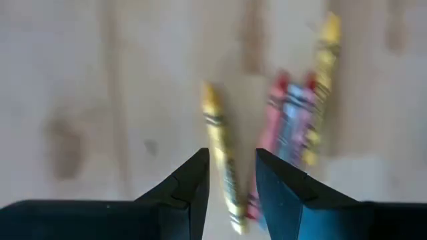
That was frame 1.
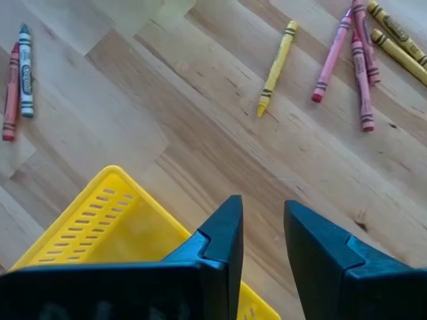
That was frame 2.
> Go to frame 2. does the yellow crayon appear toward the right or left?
Right
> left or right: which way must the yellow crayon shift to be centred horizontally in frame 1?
Left
